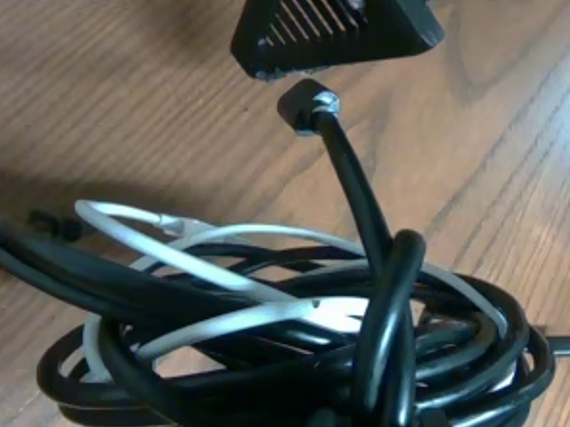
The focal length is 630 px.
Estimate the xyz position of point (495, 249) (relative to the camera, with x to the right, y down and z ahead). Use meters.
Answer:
(0.112, 0.019, 0.320)

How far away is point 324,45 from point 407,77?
0.435 ft

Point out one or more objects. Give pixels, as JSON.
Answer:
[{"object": "round plug", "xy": [309, 106]}]

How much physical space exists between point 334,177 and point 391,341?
0.202 m

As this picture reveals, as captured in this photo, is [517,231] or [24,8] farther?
[517,231]

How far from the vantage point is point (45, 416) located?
22.4cm

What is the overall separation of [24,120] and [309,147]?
0.379 ft

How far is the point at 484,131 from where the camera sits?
338 millimetres

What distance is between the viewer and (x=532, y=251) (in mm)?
330

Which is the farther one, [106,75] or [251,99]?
[251,99]

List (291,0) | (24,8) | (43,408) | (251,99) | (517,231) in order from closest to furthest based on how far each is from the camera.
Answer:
(291,0)
(43,408)
(24,8)
(251,99)
(517,231)

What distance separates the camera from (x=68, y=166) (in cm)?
24.8

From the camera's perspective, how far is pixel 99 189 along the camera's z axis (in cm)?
25.0

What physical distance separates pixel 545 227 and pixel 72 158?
0.245 meters

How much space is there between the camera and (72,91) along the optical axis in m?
0.256

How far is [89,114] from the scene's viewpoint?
25.6 centimetres

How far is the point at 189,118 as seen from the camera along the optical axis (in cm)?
27.2

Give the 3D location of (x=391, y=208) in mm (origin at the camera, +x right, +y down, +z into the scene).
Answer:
(52, -2, 300)
